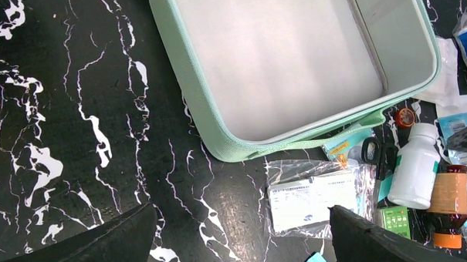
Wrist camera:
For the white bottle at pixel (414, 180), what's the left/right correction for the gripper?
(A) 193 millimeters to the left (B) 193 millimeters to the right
B
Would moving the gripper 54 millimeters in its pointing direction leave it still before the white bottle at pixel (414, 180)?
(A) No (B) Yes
B
